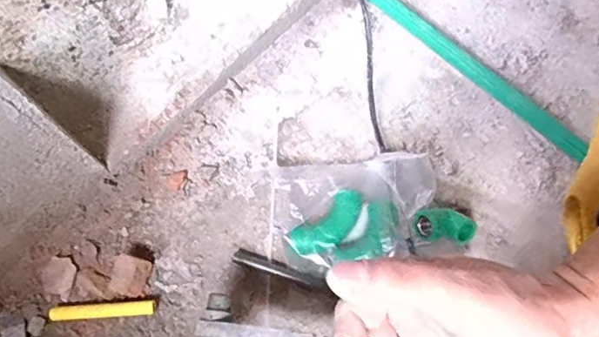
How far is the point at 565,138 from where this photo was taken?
2.038 ft

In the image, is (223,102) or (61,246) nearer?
(61,246)

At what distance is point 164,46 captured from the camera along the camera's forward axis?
2.116 feet

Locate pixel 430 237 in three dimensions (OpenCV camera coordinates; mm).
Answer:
(159, 84, 596)

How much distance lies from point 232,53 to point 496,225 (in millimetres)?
407

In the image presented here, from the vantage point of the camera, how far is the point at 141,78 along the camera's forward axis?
63.0cm

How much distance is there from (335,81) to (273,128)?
11.2 centimetres

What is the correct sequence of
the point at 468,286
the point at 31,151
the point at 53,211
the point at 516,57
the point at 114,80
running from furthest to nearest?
the point at 516,57 → the point at 114,80 → the point at 53,211 → the point at 31,151 → the point at 468,286

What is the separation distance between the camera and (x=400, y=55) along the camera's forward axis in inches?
27.73

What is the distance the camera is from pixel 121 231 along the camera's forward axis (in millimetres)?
608

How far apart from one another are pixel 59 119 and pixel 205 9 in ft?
0.803

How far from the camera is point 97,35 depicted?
0.648m

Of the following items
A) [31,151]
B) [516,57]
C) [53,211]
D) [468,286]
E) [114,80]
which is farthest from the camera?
[516,57]

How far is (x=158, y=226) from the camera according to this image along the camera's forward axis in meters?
0.616

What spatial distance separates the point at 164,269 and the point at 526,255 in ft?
1.465

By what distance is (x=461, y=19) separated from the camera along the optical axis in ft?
2.365

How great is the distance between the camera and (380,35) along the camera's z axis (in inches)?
27.98

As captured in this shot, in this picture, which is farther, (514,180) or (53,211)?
(514,180)

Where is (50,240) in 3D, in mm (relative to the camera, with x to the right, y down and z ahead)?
(-303, 88, 579)

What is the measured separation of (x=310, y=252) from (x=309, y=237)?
0.019 m

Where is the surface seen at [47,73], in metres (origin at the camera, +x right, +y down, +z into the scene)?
(-0.329, -0.124, 0.625)

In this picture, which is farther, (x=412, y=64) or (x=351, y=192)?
(x=412, y=64)

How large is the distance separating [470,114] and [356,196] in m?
0.207
